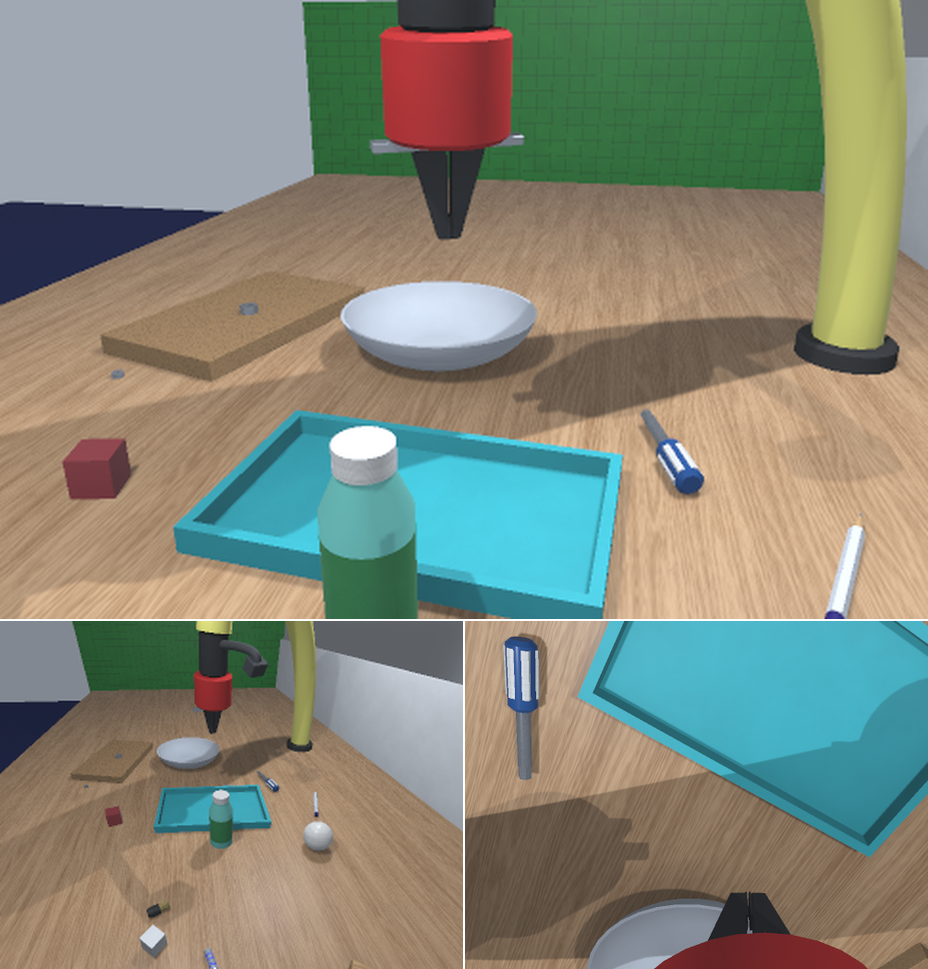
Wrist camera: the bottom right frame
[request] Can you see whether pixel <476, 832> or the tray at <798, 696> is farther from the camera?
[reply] pixel <476, 832>
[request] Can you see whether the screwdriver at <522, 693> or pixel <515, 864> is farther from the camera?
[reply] pixel <515, 864>
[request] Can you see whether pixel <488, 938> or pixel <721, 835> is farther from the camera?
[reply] pixel <488, 938>
